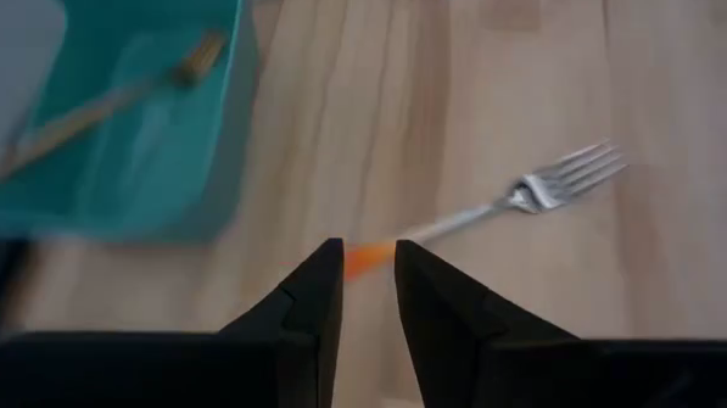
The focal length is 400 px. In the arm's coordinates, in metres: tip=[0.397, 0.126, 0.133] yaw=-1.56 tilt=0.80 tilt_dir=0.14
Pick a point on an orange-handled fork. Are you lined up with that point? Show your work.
Orange-handled fork: pixel (563, 173)
Where the gripper would land if lowered vertically: (390, 323)
Offset right in the picture ≈ 0.117 m
Offset up in the picture ≈ 0.092 m
Picture right, in the arm's axes = (cos(yaw), sin(yaw)) = (cos(-1.56), sin(-1.56)) = (0.011, -1.000)
Picture up, in the arm's axes = (-sin(yaw), cos(yaw)) = (1.000, 0.011)
Move = offset right × picture right + offset up × picture up = 0.117 × (0.011, -1.000) + 0.092 × (1.000, 0.011) = (0.093, -0.116) m
New position = tip + move = (0.397, 0.126) + (0.093, -0.116) = (0.490, 0.010) m
Length of the move = √(0.093² + (-0.116)²) = 0.149 m
Lined up (within 0.02 m)? 0.149 ≥ 0.02, so no
